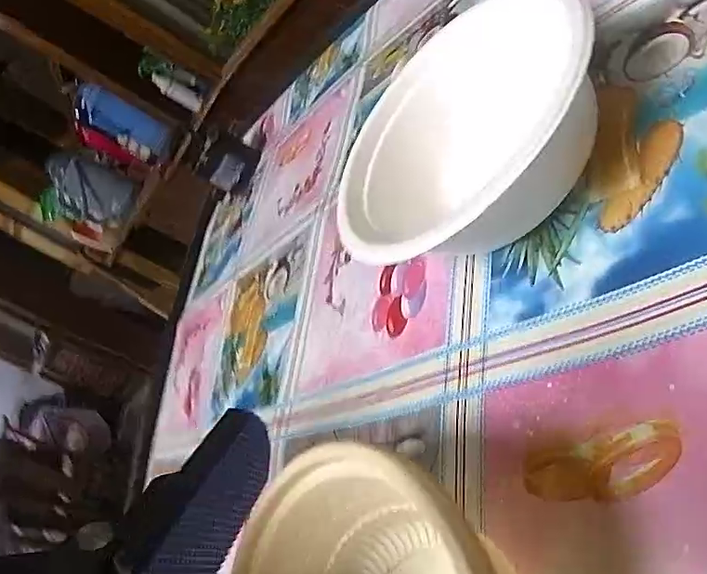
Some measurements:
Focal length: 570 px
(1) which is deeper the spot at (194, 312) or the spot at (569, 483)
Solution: spot at (194, 312)
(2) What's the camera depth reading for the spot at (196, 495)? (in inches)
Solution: 3.6
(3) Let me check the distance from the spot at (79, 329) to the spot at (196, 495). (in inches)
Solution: 161.8
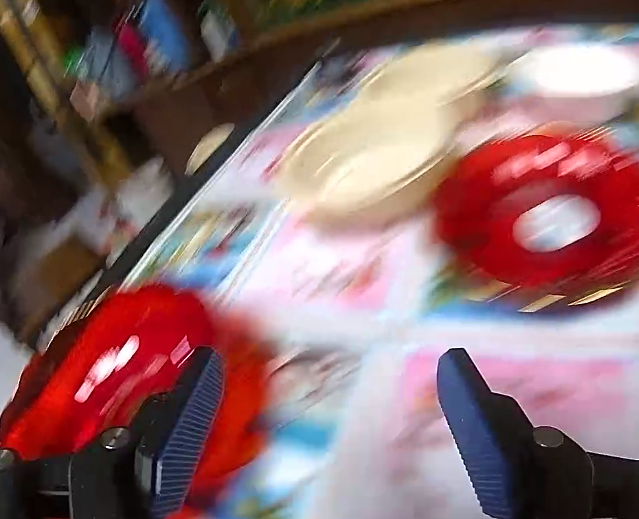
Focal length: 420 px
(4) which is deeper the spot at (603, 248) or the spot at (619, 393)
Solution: spot at (603, 248)
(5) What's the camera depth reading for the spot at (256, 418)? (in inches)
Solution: 9.9
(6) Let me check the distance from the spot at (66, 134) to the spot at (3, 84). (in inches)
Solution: 67.9
